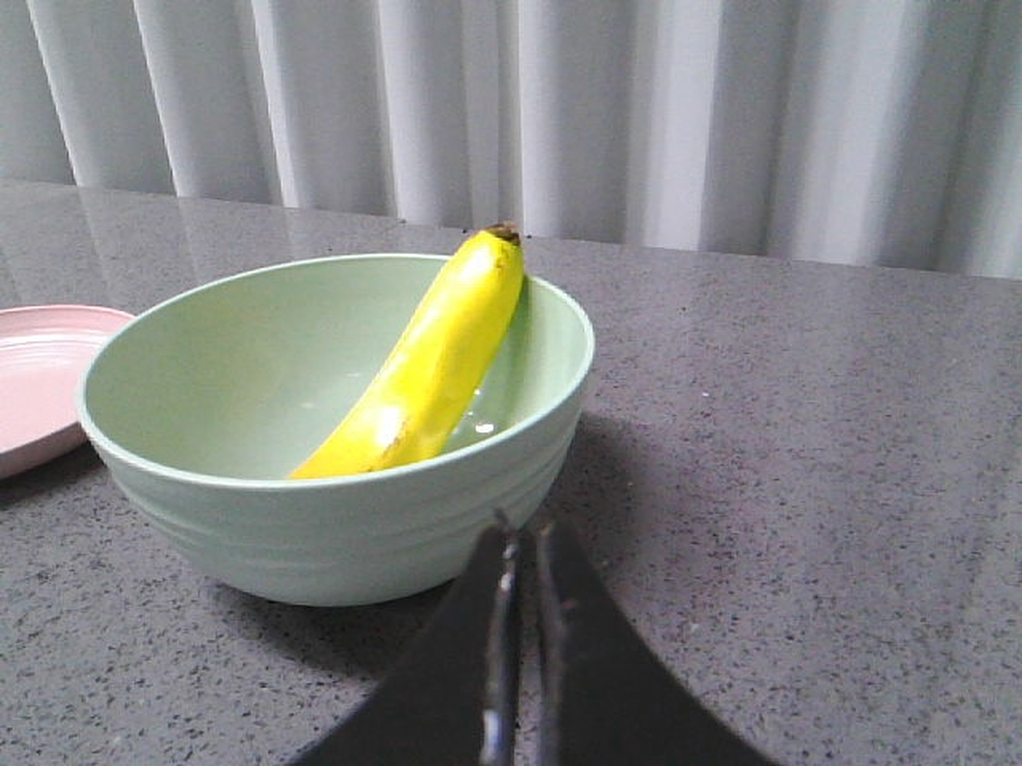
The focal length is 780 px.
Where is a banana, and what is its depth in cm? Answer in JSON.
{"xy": [400, 423], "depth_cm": 33.2}
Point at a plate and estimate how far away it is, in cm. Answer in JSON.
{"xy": [48, 342], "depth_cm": 51.5}
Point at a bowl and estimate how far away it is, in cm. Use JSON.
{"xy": [225, 383], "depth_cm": 37.0}
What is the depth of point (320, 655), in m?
0.291
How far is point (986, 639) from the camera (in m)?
0.292
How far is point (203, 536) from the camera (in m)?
0.248
